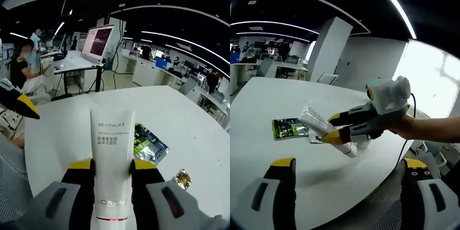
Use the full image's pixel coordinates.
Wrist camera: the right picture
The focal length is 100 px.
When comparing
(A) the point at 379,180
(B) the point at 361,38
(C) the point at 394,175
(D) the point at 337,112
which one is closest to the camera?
(A) the point at 379,180

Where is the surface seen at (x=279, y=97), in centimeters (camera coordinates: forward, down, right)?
(54.2, -11.3, -41.7)

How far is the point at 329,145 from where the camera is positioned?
0.364 meters

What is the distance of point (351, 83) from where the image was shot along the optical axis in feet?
11.189

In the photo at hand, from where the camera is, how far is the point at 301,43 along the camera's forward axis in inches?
180.21

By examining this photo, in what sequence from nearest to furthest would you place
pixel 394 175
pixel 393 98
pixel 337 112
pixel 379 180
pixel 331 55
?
pixel 393 98, pixel 379 180, pixel 394 175, pixel 337 112, pixel 331 55

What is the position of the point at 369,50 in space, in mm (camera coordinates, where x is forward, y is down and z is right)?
(2833, -2180, 791)

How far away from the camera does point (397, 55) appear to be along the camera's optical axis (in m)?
2.231

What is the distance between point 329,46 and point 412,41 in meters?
2.435

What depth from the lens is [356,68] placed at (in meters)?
3.237

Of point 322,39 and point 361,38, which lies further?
point 361,38

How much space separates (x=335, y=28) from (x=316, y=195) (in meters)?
3.369

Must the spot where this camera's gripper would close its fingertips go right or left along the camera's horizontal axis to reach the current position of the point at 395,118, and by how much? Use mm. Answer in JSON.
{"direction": "right", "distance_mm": 93}

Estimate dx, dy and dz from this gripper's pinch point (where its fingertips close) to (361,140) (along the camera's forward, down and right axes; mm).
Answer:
(67, -1, 29)

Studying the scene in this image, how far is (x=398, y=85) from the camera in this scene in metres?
0.139

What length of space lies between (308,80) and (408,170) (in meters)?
3.166

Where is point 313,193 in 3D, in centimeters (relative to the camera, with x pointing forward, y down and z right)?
(18.4, 19.1, -8.0)

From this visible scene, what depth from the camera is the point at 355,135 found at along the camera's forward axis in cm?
18.6

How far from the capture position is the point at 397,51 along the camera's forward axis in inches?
86.31

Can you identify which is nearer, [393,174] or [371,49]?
[393,174]

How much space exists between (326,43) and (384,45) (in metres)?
1.755

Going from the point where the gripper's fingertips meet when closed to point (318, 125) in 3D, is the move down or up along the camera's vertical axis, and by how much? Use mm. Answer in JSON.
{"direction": "up", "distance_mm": 28}

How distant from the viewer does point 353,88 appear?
3370 mm

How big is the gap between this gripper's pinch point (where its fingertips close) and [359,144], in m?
0.288

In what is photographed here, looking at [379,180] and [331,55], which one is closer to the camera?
[379,180]

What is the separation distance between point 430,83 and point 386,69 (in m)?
1.327

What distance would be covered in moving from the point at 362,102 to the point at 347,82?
2598mm
